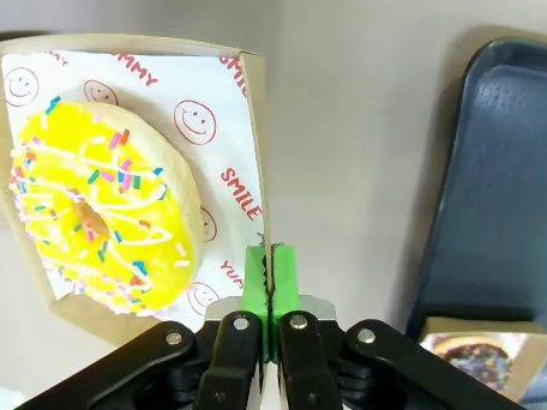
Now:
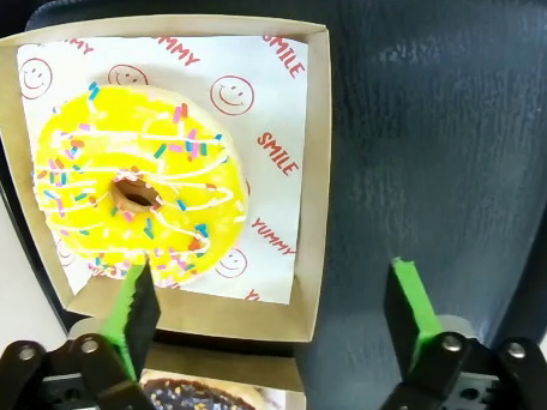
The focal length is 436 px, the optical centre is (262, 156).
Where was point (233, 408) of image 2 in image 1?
[504, 362]
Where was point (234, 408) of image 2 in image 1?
[504, 362]
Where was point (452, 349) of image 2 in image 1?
on the gripper
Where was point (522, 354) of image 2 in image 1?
on the gripper
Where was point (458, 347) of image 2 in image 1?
on the gripper
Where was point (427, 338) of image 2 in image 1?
on the gripper
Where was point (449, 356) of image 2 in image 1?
on the gripper
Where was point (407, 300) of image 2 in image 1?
on the gripper
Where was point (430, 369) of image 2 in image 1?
on the gripper
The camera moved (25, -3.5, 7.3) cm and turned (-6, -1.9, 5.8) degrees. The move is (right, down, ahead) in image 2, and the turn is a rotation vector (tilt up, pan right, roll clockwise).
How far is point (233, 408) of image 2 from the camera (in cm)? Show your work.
In image 1: (504, 362)
Lens distortion: too large to triangulate
Estimated depth ≈ 23.9 cm
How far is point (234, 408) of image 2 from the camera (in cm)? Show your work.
In image 1: (504, 362)
Lens distortion: too large to triangulate
Estimated depth ≈ 23.9 cm
